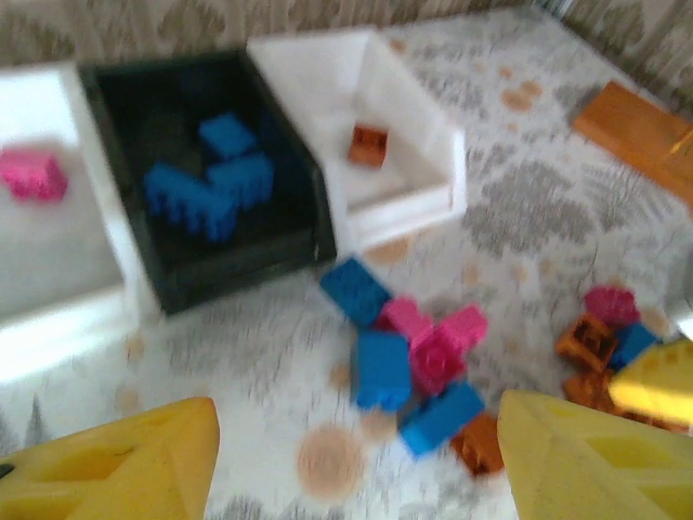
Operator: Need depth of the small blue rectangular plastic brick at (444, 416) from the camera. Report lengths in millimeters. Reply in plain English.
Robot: In camera coordinates, the small blue rectangular plastic brick at (444, 416) has a depth of 251 millimeters.
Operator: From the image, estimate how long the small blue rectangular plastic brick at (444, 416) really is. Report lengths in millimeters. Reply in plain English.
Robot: The longest measurement of the small blue rectangular plastic brick at (444, 416) is around 53 millimeters.
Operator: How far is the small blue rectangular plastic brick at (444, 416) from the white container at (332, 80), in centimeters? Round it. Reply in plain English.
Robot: The straight-line distance between the small blue rectangular plastic brick at (444, 416) and the white container at (332, 80) is 31 centimeters.
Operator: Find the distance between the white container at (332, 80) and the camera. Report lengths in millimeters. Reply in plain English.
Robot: The camera is separated from the white container at (332, 80) by 392 millimeters.
